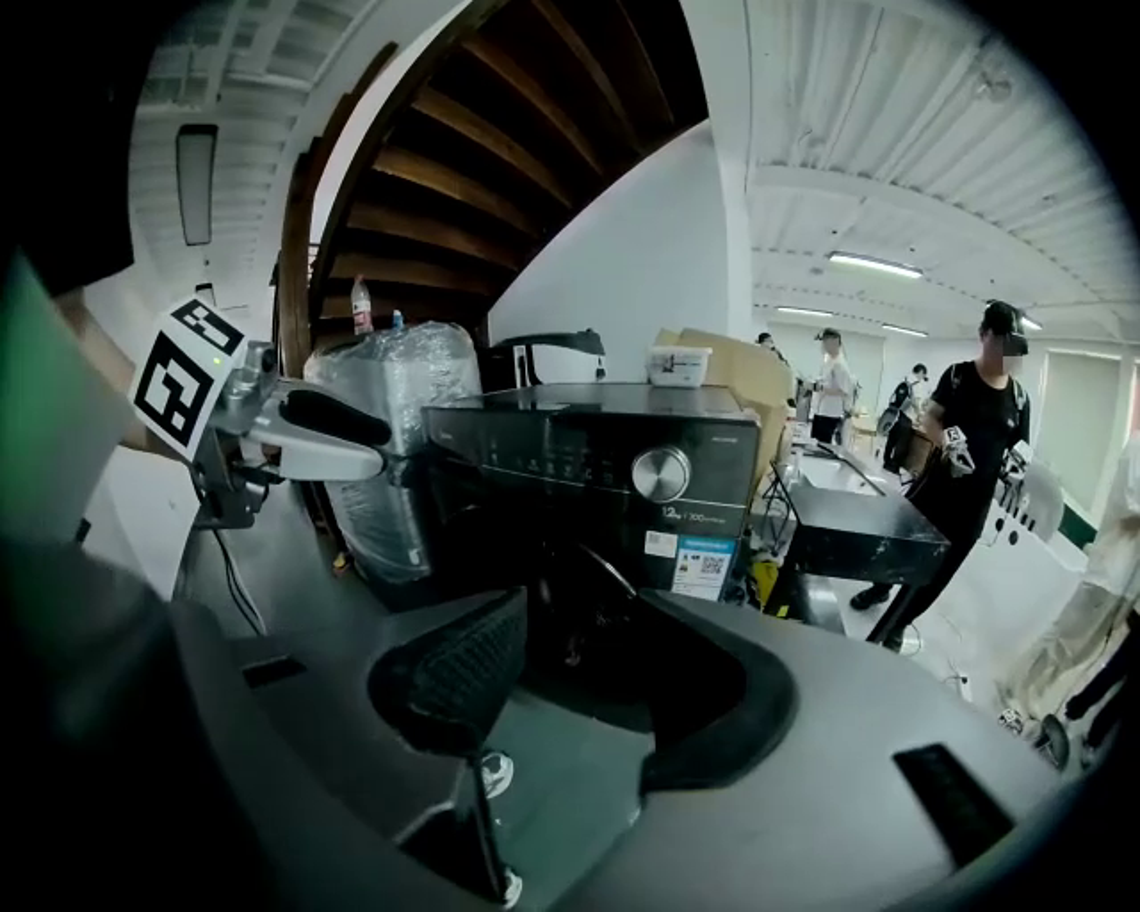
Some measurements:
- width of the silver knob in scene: 0.064 meters
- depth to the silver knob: 0.286 meters
